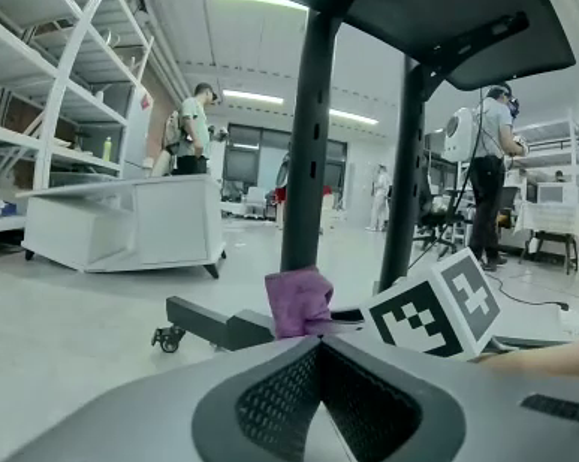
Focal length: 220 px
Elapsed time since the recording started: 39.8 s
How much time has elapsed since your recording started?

39.8 seconds have elapsed since the recording started.

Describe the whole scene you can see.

You are in a bright indoor workspace with a pale floor, white shelving and ceiling lights. Two dark upright posts stand in front of you, with a crumpled purple item and a block with black-and-white markers near their base. People are standing in the room beyond, including one on the left and one on the right wearing something on their back.

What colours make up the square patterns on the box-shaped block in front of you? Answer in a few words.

Black and white

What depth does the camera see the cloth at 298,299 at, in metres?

0.27 meters

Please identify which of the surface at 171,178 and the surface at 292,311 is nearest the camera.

the surface at 292,311

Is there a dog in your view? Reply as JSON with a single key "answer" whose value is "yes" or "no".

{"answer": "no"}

